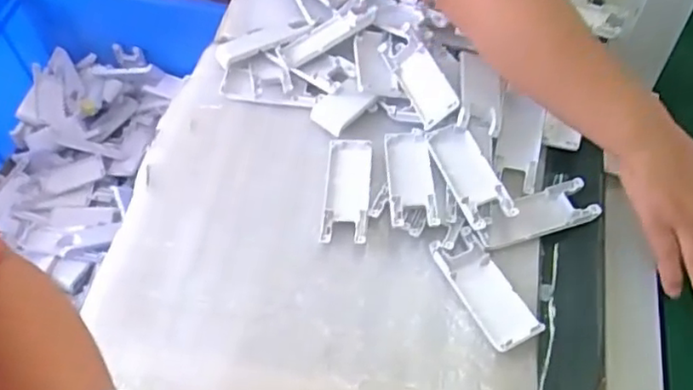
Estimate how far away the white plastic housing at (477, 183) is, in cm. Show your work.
Opposite edges: (428, 132), (485, 227)
Real span ~ 9.6 cm
Span in pixels = sqrt((485 - 428)**2 + (227 - 132)**2) = 111 px
Focal length ~ 630 px
Distance from the camera = focal length * real span / span in pixels = 630 * 9.6 / 111 = 54.5 cm
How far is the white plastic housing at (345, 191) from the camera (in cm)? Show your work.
Opposite edges: (364, 140), (355, 243)
Real span ~ 9.3 cm
Span in pixels = sqrt((364 - 355)**2 + (243 - 140)**2) = 103 px
Distance from the camera = focal length * real span / span in pixels = 630 * 9.3 / 103 = 56.9 cm
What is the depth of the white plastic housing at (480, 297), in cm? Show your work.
Opposite edges: (436, 240), (517, 345)
Real span ~ 10.5 cm
Span in pixels = sqrt((517 - 436)**2 + (345 - 240)**2) = 133 px
Distance from the camera = focal length * real span / span in pixels = 630 * 10.5 / 133 = 49.7 cm
